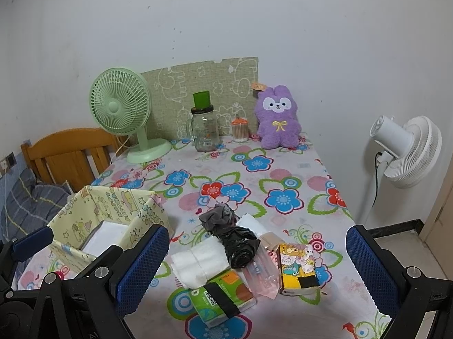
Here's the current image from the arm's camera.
Question: In a top-to-bottom list of what's in the photo, would the white fan at (413,146) be placed after the yellow cartoon tissue pack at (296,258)?
(A) no
(B) yes
Answer: A

Question: If the arm on the image's right takes whichever of the two is further right, which does it take, the green fan at (120,100) or the purple plush?
(A) the purple plush
(B) the green fan
Answer: A

Question: Towing the yellow cartoon tissue pack and the purple plush away from the lens together, is the yellow cartoon tissue pack the trailing one?
(A) no
(B) yes
Answer: B

Question: Sliding the white fan at (413,146) straight sideways in the image until it meets the purple plush, which direction would it travel: left or right?
(A) right
(B) left
Answer: B

Question: To describe the purple plush compared to the yellow cartoon tissue pack in real life, which word is accurate, bigger or smaller?
(A) smaller
(B) bigger
Answer: B

Question: Could a hand that only just wraps around the purple plush manage to wrap around the yellow cartoon tissue pack?
(A) yes
(B) no
Answer: A

